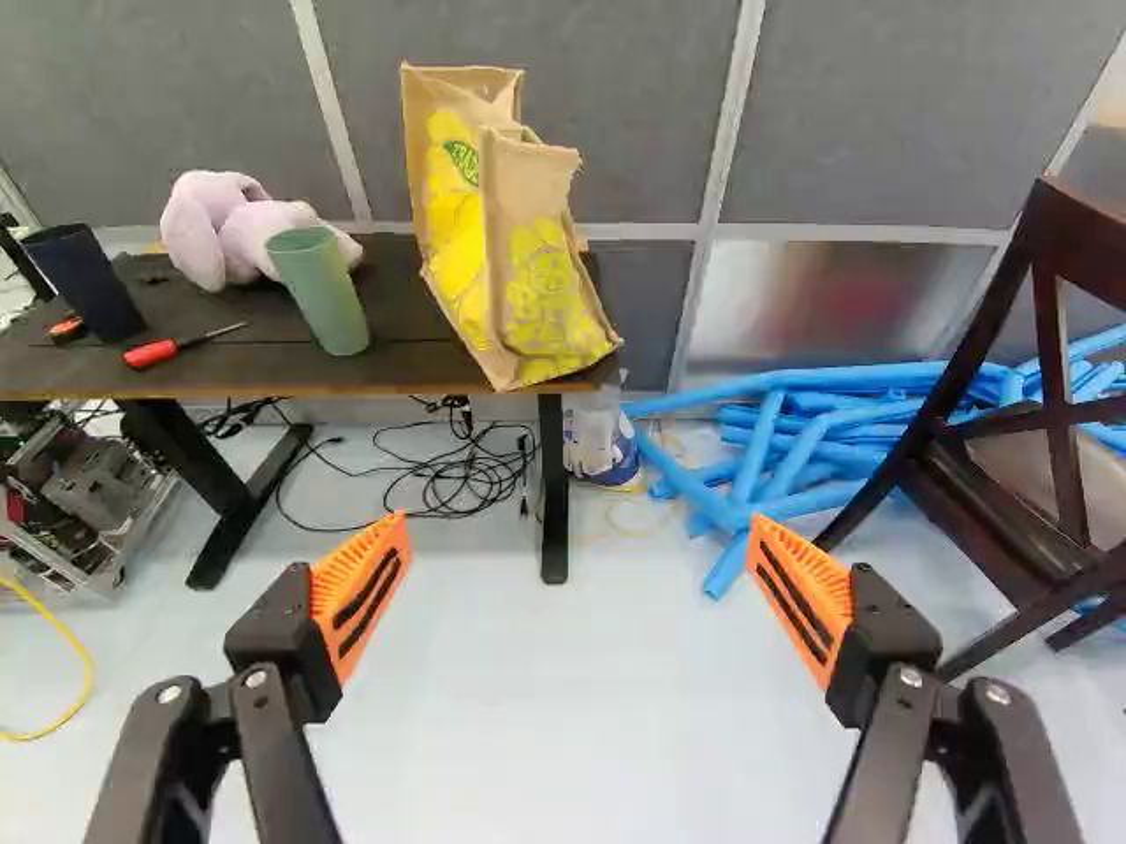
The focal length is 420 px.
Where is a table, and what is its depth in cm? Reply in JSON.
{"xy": [248, 368], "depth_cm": 62.5}
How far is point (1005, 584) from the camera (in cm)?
67.5
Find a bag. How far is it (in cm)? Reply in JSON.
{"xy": [537, 283], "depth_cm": 48.1}
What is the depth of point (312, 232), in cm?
59.2
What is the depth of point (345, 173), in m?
1.009
